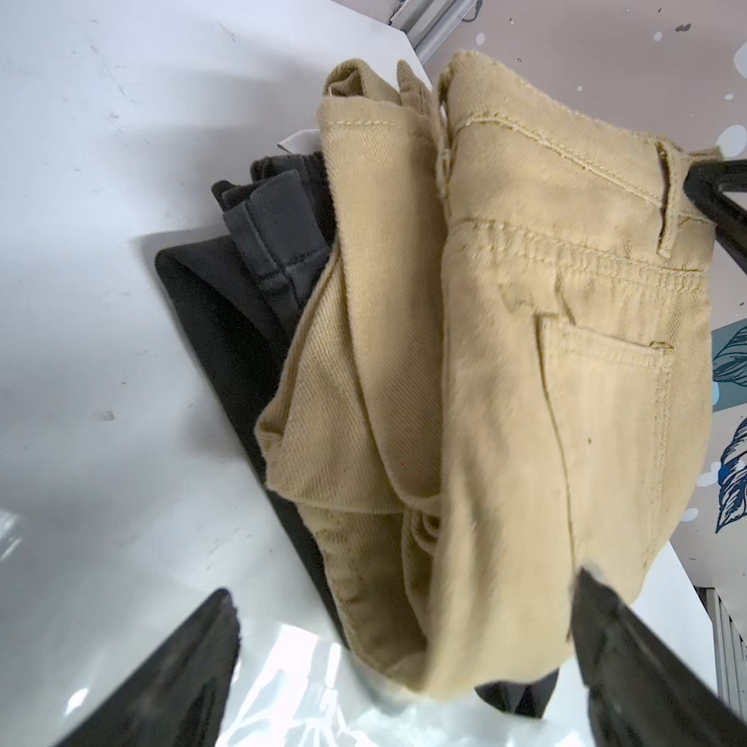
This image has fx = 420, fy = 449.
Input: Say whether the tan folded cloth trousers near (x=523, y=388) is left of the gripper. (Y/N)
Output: N
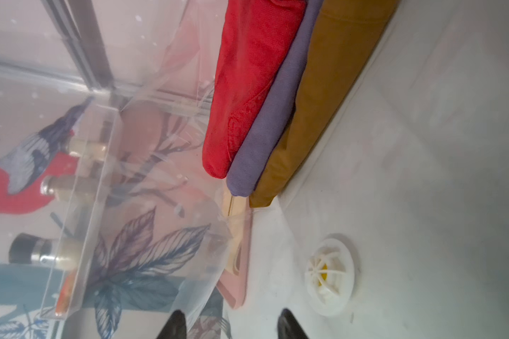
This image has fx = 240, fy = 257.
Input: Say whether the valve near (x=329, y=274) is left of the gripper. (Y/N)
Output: N
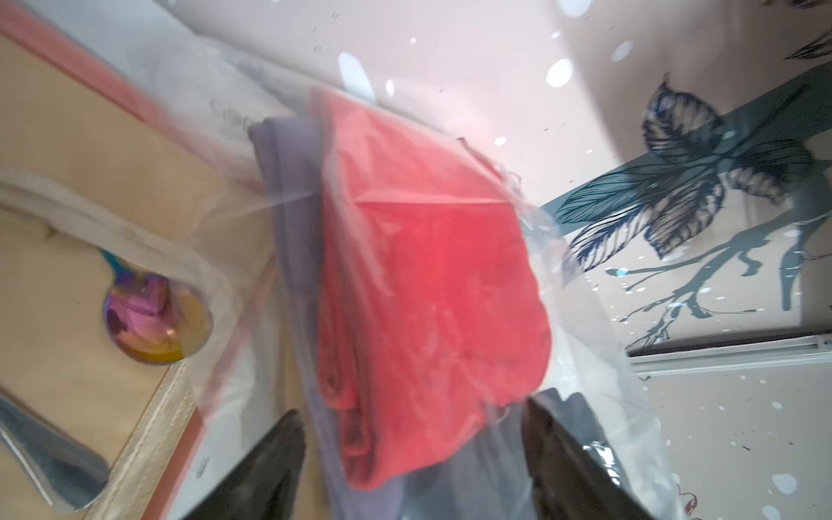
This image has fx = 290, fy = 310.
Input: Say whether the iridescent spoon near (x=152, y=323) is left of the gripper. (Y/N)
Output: Y
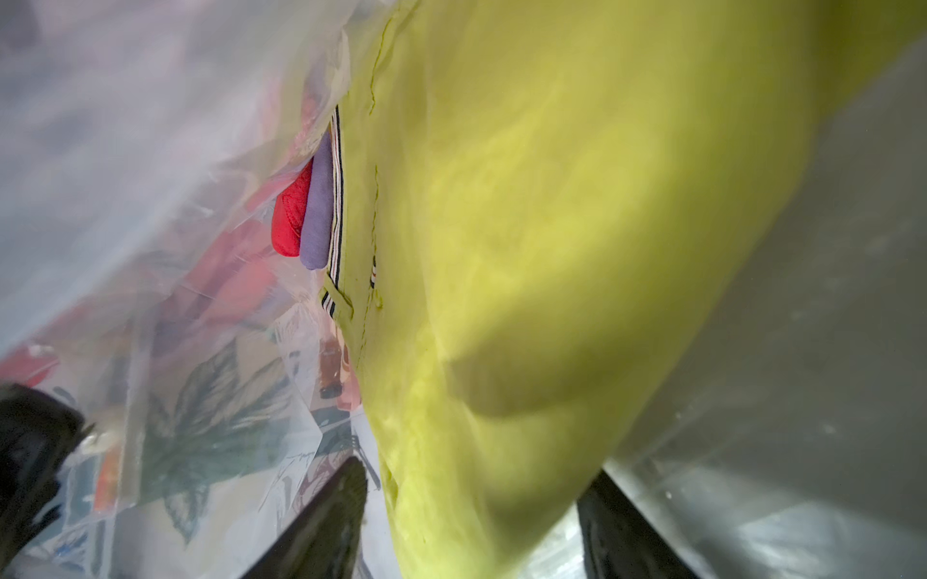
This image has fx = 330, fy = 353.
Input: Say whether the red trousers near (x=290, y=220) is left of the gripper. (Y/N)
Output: Y
